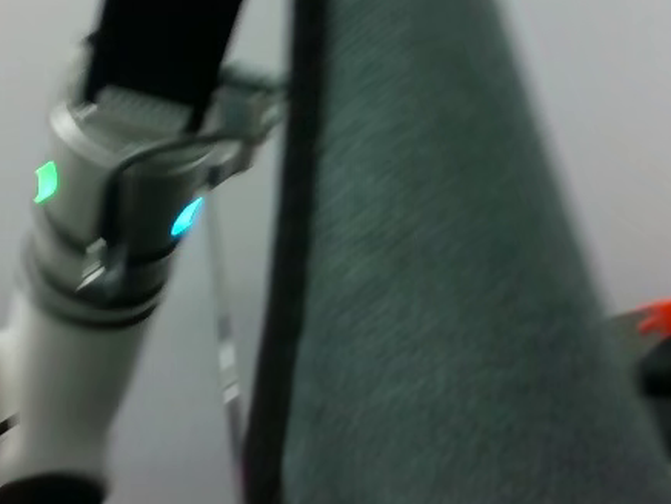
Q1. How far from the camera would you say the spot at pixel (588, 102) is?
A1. 69.3 cm.

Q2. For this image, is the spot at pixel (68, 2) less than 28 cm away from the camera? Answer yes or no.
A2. No.

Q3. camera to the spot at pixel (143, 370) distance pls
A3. 64.5 cm.

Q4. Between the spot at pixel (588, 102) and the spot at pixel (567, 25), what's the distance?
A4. 5.9 cm.

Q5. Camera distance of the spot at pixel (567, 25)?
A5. 68.3 cm.

